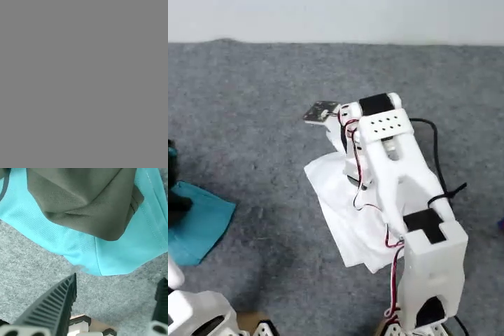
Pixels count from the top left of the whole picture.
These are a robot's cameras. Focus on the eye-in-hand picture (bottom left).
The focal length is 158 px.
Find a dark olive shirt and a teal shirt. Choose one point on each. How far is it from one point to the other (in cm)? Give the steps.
Dark olive shirt: at (84, 199), depth: about 11.4 cm
Teal shirt: at (136, 238), depth: about 18.1 cm
Offset in the image plane: about 6.1 cm
Depth offset = 18.1 - 11.4 = 6.7 cm
Distance = sqrt(offset in the image plane^2 + depth offset^2) = sqrt(6.1^2 + 6.7^2) = 9.1 cm
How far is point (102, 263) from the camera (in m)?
0.176
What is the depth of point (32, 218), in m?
0.161
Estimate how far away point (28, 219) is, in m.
0.161
